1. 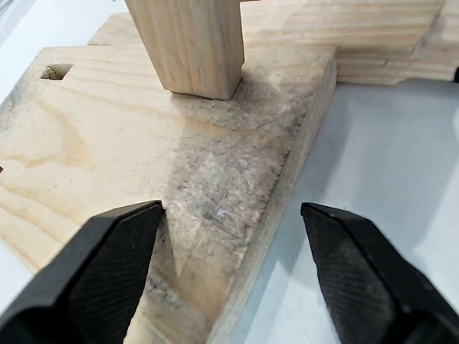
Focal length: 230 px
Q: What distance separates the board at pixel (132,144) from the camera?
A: ~12.3 cm
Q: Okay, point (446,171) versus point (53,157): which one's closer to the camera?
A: Point (446,171)
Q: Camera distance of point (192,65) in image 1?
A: ~10.9 cm
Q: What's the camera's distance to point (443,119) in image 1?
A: ~11.4 cm
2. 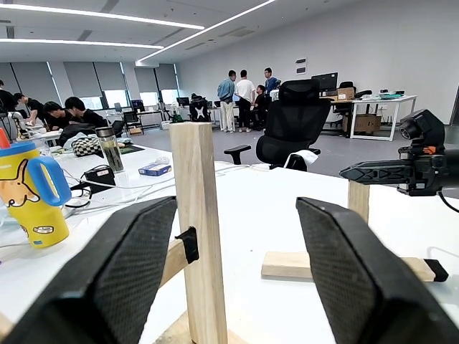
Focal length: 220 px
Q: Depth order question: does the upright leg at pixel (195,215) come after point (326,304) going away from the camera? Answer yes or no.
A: Yes
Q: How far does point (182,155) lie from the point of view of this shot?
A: ~18.6 cm
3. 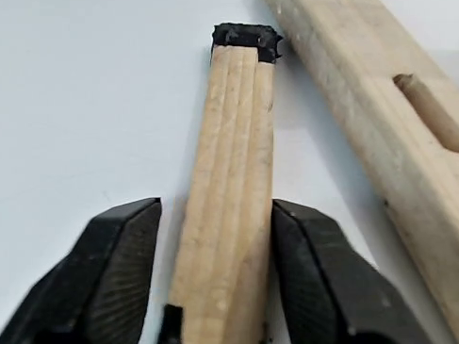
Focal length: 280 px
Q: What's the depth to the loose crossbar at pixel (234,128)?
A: ~10.3 cm
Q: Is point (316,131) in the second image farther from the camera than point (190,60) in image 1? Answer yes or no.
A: Yes
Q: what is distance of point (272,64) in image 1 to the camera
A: ~11.8 cm
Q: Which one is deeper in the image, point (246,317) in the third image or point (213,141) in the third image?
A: Point (213,141) in the third image
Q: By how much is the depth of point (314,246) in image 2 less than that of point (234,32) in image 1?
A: 2.3 cm
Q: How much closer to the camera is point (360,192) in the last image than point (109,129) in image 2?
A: 74.9 cm
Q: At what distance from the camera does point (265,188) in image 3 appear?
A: ~9.2 cm
